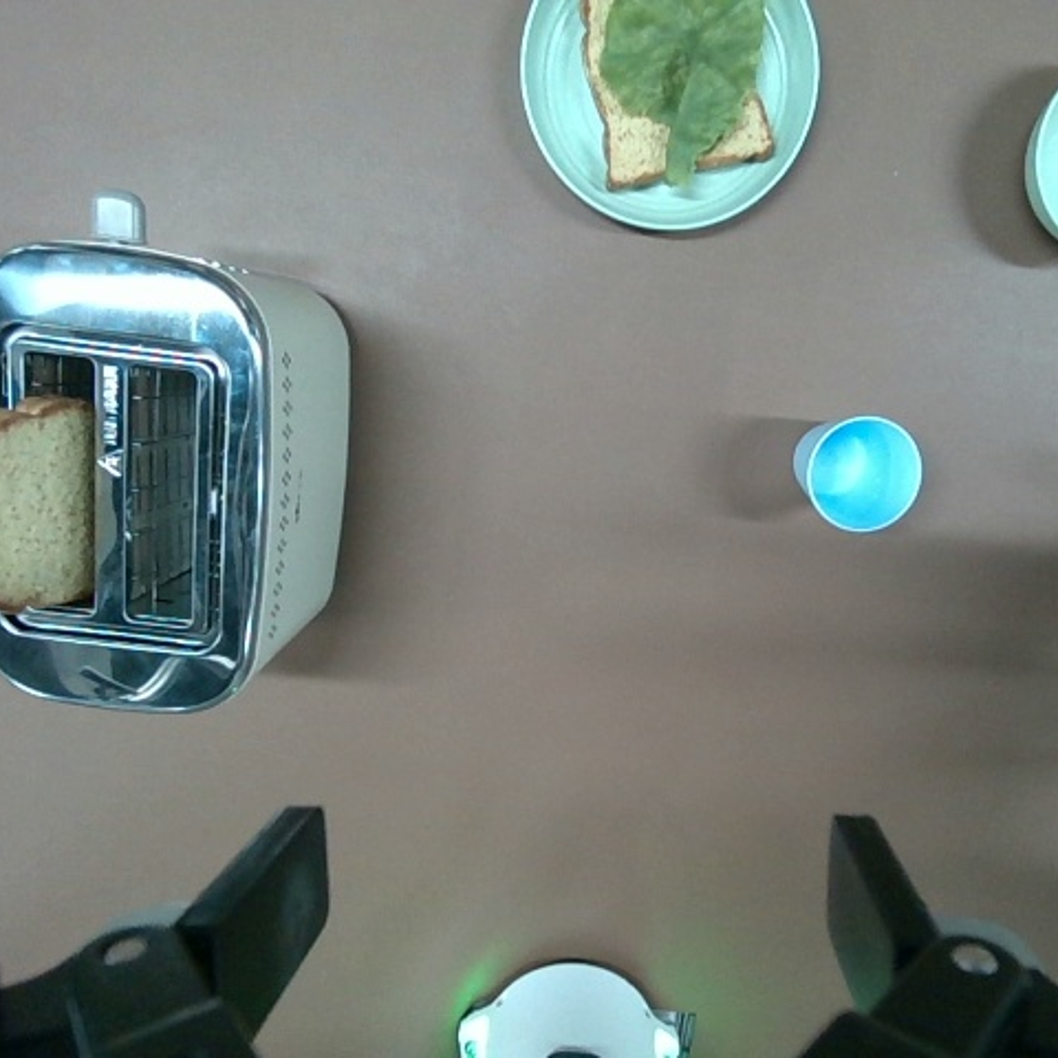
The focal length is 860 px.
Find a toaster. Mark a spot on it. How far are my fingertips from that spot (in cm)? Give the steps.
Where the fingertips would meet: at (579, 861), depth ≈ 16.4 cm
Toaster: at (212, 364), depth ≈ 43.7 cm
Forward = object depth − fingertip depth = 43.7 − 16.4 = 27.3 cm
Right of the fingertips ≈ -20.6 cm
Down from the fingertips ≈ -15.2 cm
Total distance = √(forward² + right² + down²) = √(27.3² + (-20.6)² + (-15.2)²) = 37.4 cm
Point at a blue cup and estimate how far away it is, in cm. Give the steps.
Location: (854, 463)
Edge pixels: (796, 474), (920, 474)
Span in the image = 920 − 796 = 124 px
Physical span ≈ 8.2 cm
Depth = focal length × physical span / span in the image = 860 × 8.2 / 124 = 56.9 cm
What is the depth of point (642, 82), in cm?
55.9
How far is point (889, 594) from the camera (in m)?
0.672
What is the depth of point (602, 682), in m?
0.676
